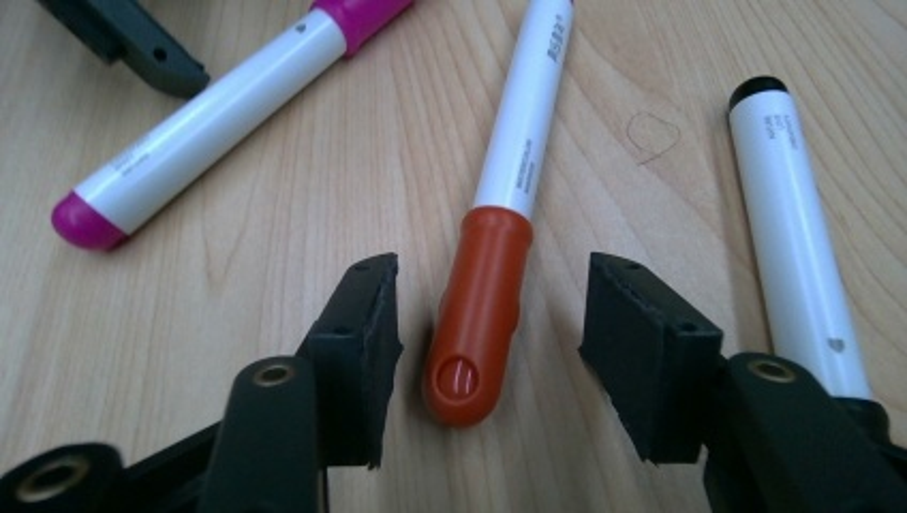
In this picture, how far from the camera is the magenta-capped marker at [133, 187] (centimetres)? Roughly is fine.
11 cm
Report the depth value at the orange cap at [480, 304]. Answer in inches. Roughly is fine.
4 in
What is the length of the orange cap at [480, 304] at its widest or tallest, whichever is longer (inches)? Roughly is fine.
2 in
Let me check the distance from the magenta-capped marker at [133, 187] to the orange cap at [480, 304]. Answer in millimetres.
88 mm
